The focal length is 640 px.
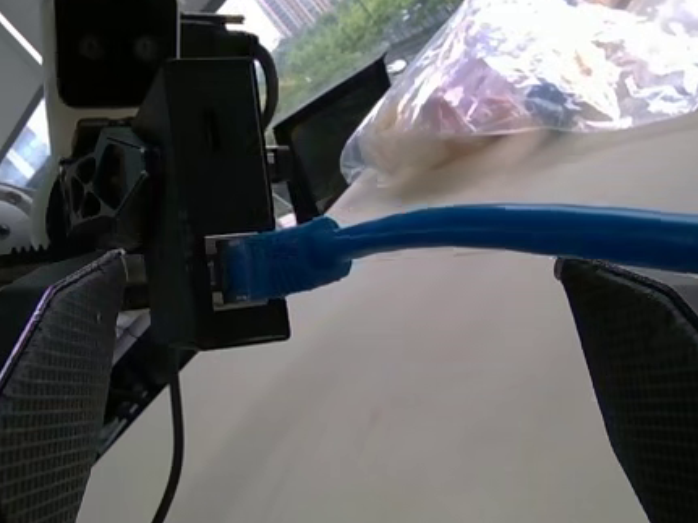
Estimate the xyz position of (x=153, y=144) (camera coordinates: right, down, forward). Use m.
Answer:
(-0.045, -0.027, 0.143)

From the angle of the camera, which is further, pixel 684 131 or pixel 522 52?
pixel 522 52

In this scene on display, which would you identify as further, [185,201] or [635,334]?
[185,201]

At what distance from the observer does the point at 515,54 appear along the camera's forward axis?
0.483 metres

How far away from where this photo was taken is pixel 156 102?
140 millimetres

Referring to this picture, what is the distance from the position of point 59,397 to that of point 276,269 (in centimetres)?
4.8

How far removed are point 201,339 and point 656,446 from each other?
81 millimetres

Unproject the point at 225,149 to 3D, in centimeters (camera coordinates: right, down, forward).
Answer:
(-2.7, -2.4, 13.7)

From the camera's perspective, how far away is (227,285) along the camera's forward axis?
0.123 meters

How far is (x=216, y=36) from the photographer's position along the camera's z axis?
224 millimetres

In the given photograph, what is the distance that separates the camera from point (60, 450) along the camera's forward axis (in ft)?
0.237

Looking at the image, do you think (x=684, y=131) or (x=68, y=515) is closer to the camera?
(x=68, y=515)

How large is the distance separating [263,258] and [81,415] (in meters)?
0.044

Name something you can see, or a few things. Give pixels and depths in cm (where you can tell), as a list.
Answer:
- small black box (204, 203): 13.4 cm
- blue Ethernet cable (509, 238)

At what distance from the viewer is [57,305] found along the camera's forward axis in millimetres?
73

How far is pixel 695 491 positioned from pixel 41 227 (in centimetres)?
20.1

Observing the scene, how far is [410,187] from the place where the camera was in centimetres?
54.8

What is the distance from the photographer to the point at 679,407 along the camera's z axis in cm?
7.7
